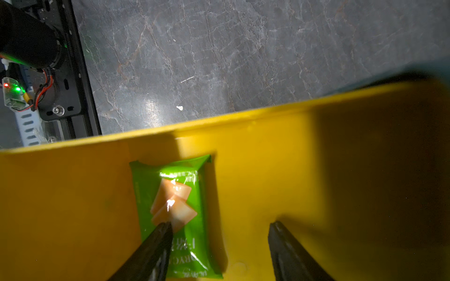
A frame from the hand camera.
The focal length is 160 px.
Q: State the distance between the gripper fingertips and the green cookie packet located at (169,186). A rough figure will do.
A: 4 centimeters
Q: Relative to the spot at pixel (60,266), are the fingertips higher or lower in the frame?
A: higher
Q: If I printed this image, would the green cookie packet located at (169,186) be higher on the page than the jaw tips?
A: yes
